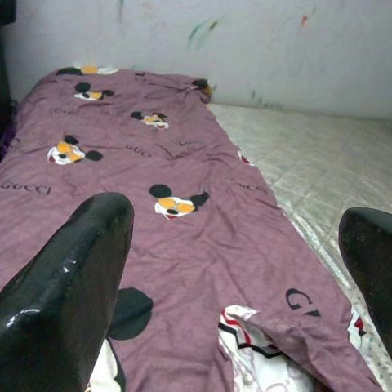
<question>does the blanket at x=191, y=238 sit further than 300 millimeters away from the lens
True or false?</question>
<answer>True.</answer>
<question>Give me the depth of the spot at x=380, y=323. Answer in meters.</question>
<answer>About 0.078 meters.</answer>
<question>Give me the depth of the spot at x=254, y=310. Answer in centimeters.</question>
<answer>About 43.3 centimeters.</answer>
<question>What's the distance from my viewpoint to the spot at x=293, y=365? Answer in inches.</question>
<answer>About 17.2 inches.</answer>
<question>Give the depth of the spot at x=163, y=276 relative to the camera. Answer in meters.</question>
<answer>About 0.568 meters.</answer>
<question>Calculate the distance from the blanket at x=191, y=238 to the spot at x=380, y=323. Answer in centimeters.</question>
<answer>About 59.0 centimeters.</answer>
